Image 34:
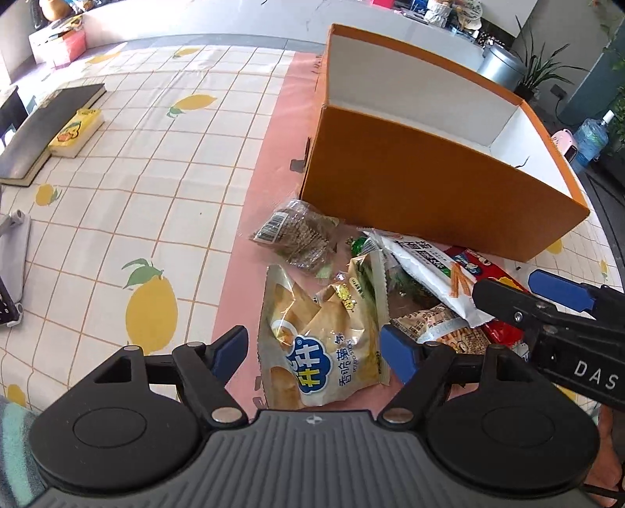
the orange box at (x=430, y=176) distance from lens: 20 cm
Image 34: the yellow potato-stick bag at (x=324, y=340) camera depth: 16 cm
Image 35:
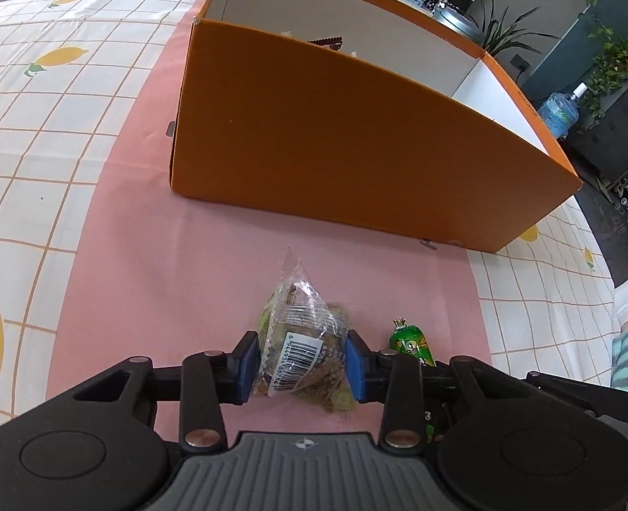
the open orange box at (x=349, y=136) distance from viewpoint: 17 cm
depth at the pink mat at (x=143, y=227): 18 cm
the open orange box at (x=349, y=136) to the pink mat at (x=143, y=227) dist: 13 cm
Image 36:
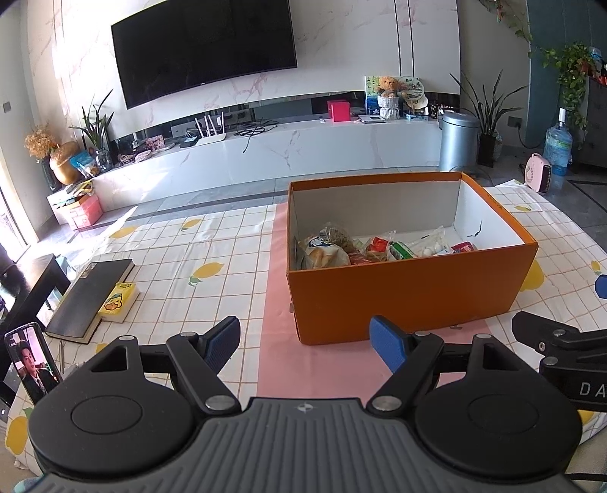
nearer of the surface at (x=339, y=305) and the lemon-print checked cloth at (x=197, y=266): the surface at (x=339, y=305)
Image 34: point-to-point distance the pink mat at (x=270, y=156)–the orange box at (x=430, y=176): 17 cm
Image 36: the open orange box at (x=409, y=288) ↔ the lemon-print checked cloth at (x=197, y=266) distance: 36 cm
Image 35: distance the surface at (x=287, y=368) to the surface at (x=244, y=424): 5 cm
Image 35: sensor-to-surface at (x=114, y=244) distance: 17 cm
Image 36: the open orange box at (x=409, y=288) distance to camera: 27 cm
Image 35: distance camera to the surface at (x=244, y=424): 15 cm
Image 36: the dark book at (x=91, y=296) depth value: 41 cm
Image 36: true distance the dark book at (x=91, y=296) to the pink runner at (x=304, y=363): 41 cm
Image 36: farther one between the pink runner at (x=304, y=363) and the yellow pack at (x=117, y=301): the yellow pack
